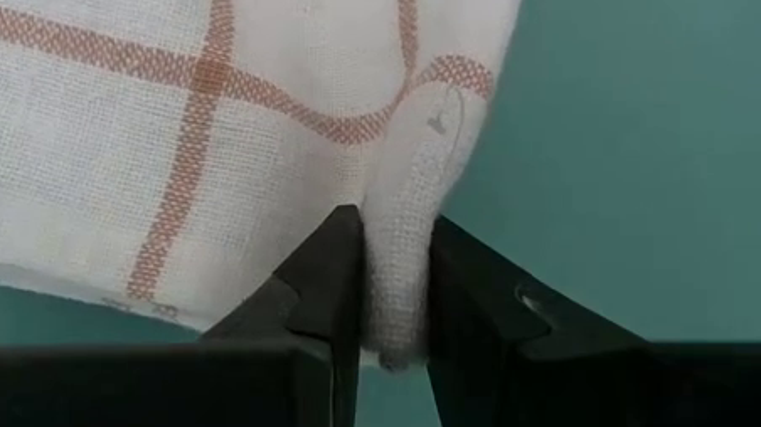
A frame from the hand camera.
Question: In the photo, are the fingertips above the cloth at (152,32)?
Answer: no

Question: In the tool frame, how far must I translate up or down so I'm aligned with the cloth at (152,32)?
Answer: up: 35 mm

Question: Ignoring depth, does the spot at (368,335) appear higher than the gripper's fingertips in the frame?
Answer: no

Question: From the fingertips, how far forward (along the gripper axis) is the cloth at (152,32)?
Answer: 33 mm

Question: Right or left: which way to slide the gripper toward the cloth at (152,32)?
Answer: left

